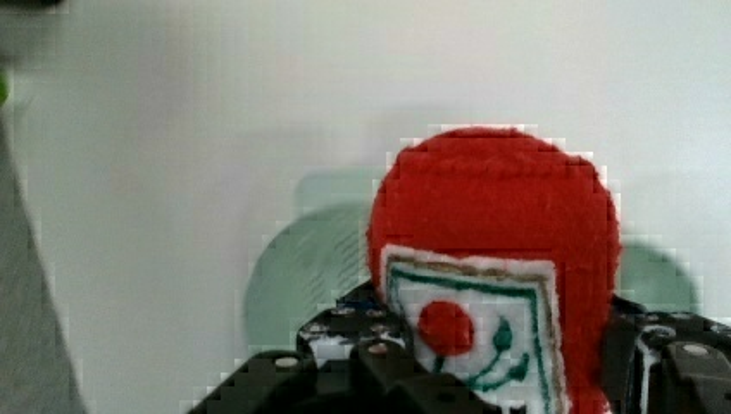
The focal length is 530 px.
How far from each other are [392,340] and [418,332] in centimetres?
2.6

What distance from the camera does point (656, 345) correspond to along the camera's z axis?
0.383ft

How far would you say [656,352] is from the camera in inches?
4.53

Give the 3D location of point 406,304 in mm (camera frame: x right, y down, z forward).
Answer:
(8, 27, 139)

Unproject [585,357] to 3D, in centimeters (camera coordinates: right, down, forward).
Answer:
(5.4, 4.0, 13.6)

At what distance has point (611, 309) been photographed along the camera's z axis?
13.8 cm

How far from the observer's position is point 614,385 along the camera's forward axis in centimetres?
13.2

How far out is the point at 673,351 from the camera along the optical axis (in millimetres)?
112

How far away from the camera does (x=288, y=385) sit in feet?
0.318

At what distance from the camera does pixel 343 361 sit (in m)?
0.114

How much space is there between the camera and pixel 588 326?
0.444ft

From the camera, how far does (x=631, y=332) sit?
12.5 centimetres

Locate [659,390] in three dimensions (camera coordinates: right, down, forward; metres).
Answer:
(0.061, 0.041, 0.114)
